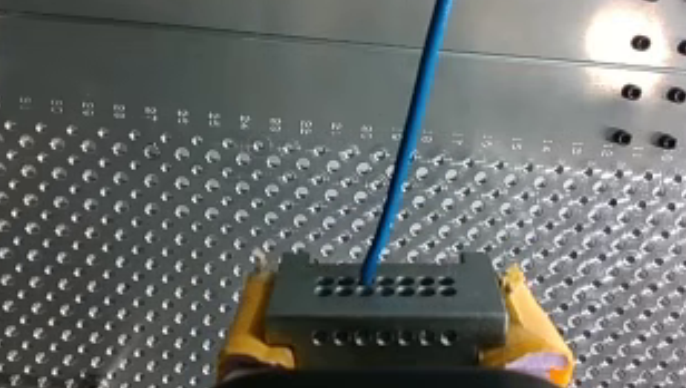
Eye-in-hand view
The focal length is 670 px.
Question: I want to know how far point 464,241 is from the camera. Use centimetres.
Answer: The camera is 45.9 cm from point 464,241.

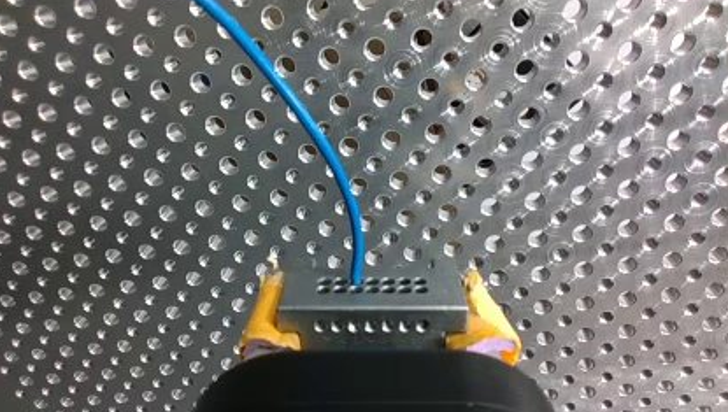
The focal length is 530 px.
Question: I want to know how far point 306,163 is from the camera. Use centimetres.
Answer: The camera is 25.0 cm from point 306,163.

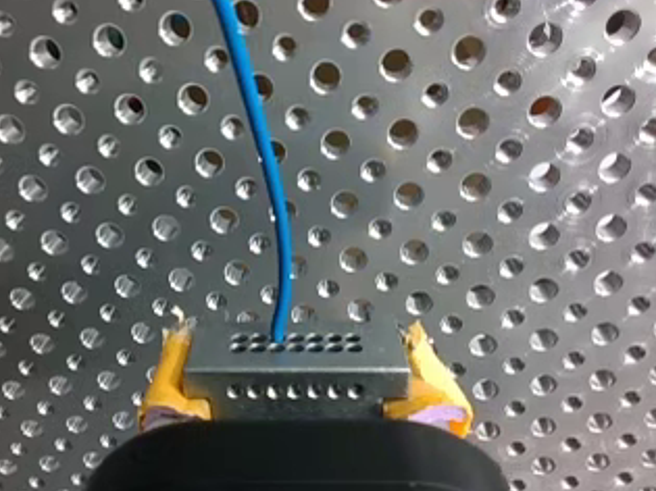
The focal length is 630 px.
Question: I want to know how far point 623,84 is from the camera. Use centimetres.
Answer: The camera is 18.3 cm from point 623,84.

